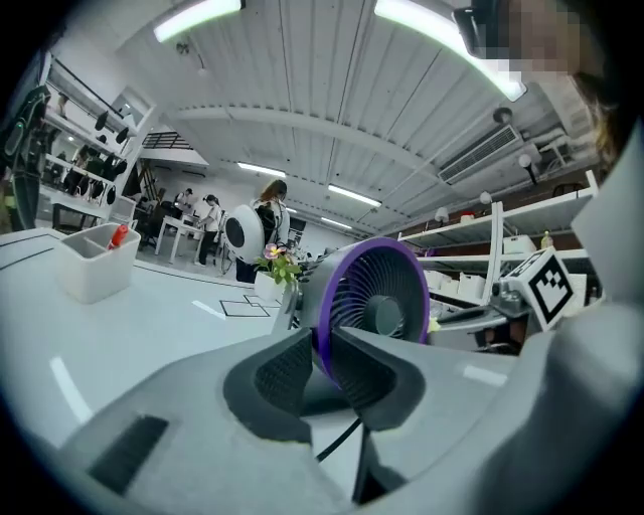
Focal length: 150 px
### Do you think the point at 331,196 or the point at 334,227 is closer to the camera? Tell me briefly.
The closer one is the point at 331,196.

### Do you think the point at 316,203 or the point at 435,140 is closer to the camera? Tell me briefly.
The closer one is the point at 435,140.

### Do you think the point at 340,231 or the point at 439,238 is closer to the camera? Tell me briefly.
The closer one is the point at 439,238.

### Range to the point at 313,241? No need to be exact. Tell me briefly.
5.0 metres or so.

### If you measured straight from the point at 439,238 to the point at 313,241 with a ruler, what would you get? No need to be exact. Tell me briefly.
Roughly 3.6 metres.

